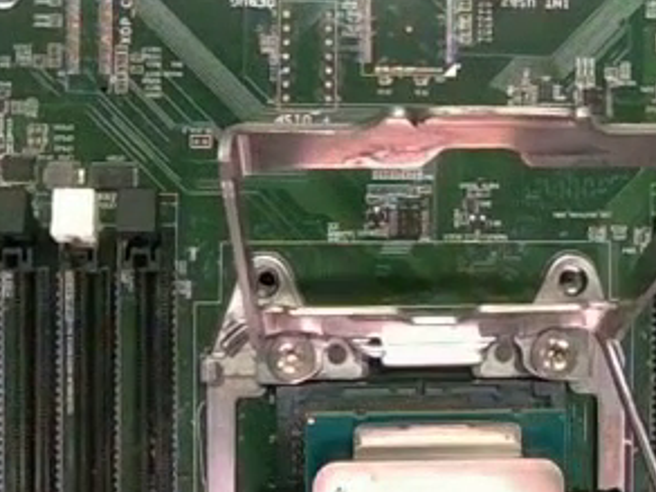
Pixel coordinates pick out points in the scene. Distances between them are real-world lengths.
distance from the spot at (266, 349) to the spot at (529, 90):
67 mm
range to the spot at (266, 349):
160 mm
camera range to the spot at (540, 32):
162 mm
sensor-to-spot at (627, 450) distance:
165 mm
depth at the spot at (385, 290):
164 mm
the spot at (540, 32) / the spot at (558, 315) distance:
53 mm
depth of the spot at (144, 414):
162 mm
